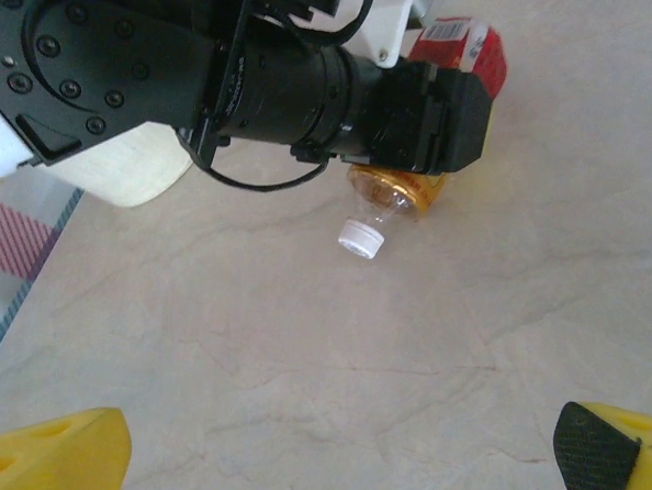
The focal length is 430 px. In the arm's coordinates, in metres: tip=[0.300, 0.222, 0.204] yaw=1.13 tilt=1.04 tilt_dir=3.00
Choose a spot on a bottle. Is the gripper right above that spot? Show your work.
Bottle: pixel (390, 197)
Going straight down, the gripper lands at: (496, 475)
Offset right in the image ≈ -0.034 m
Offset up in the image ≈ 0.175 m
Image right, in the arm's axes = (cos(yaw), sin(yaw)) = (cos(1.13), sin(1.13)) = (0.427, 0.904)
Image up, in the arm's axes = (-sin(yaw), cos(yaw)) = (-0.904, 0.427)
Move = offset right × image right + offset up × image up = -0.034 × (0.427, 0.904) + 0.175 × (-0.904, 0.427) = (-0.173, 0.044) m
Target = tip + move = (0.300, 0.222) + (-0.173, 0.044) = (0.127, 0.266) m
Distance to move = √((-0.173)² + 0.044²) = 0.179 m
Lined up (within 0.02 m)? 0.179 ≥ 0.02, so no
